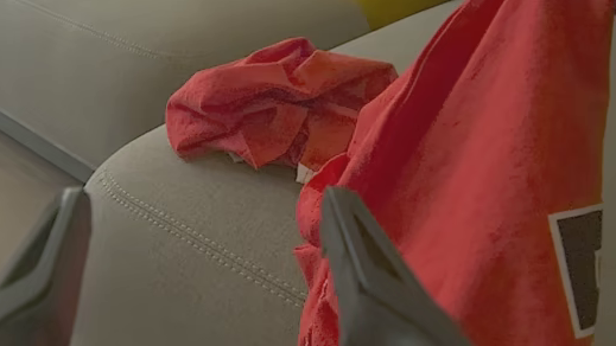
Compute the depth of pixel x=274, y=204 in camera coordinates. Use mm. Answer: ~470 millimetres
How far is pixel x=469, y=36 located from pixel x=64, y=173? Use mm. Answer: ~1003 millimetres
Camera distance of pixel x=469, y=36? Use mm. Answer: ~243 millimetres
If I drew a straight line from pixel x=486, y=77 to pixel x=516, y=52, how long would it be? Use mm. Answer: ~15 millimetres
I'd like to know the distance between pixel x=560, y=283 and pixel x=453, y=241. Use mm. Answer: ~38 millimetres
the depth at pixel x=486, y=77? Use mm. Answer: ~236 millimetres
Would you say pixel x=516, y=52 or pixel x=64, y=173 is farther from the camera? Answer: Pixel x=64, y=173
Is pixel x=560, y=283 more than 90 millimetres from where the picture was taken? Answer: Yes
